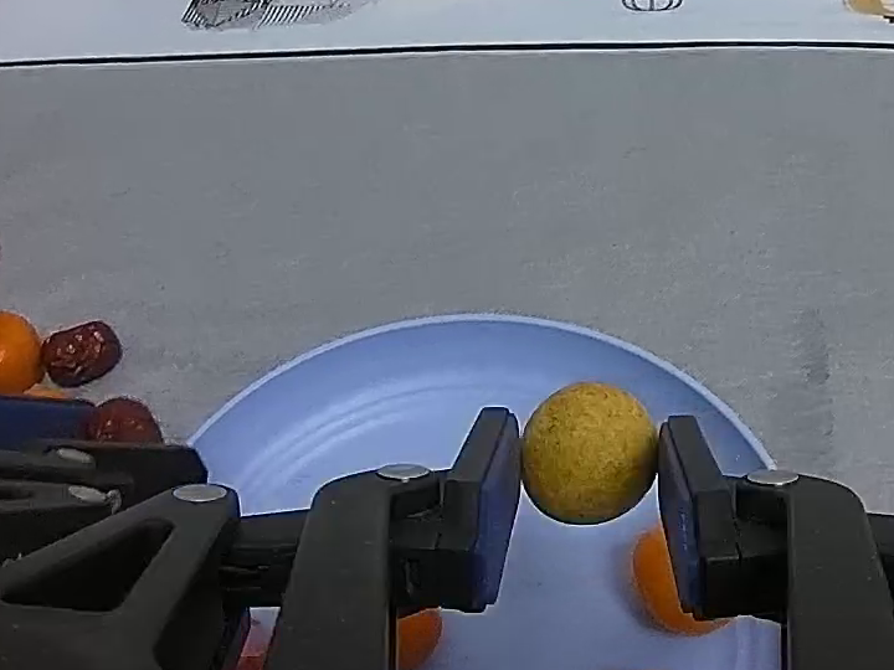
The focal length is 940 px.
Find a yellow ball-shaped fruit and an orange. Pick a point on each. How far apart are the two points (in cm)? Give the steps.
Yellow ball-shaped fruit: at (587, 441), depth ≈ 13.7 cm
Orange: at (1, 346), depth ≈ 30.6 cm
Gap in the image plane ≈ 22.5 cm
Depth gap = 30.6 − 13.7 = 16.9 cm
Straight-line distance = √(gap in the image plane² + depth gap²) = √(22.5² + 16.9²) = 28.1 cm
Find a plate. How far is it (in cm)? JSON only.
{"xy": [401, 391], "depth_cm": 30.4}
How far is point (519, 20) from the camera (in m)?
0.489
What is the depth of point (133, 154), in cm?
42.8
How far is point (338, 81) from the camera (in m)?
0.461
